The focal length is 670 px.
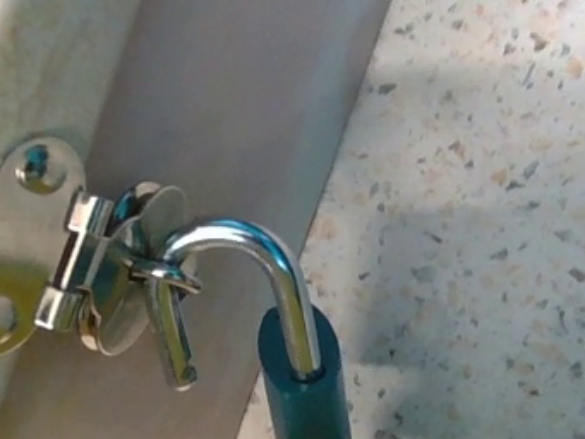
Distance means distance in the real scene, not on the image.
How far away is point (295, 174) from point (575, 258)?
52mm

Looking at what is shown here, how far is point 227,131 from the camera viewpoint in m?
0.100

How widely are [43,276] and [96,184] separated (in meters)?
0.016

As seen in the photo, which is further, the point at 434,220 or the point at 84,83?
the point at 434,220

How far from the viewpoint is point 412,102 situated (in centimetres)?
13.6

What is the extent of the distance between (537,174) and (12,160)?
0.093 metres

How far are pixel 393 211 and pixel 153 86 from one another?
0.063 metres

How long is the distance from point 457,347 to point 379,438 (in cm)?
2.3

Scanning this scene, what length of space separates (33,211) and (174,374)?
0.031m

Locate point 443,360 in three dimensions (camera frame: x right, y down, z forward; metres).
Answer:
(0.028, 0.026, 0.123)

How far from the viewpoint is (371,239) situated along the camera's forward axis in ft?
0.438

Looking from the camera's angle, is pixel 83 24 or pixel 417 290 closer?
pixel 83 24

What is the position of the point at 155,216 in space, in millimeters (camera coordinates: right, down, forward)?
(-16, 0, 77)

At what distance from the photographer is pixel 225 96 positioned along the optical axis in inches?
3.82

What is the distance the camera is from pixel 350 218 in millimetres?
136

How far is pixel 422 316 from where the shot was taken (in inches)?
4.98

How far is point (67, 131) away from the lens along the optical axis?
6.7cm

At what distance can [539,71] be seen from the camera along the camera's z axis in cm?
12.7

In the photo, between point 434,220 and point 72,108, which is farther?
point 434,220

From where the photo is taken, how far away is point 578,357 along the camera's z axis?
4.49 inches

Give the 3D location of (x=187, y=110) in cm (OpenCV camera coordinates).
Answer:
(-1.4, -1.4, 9.1)
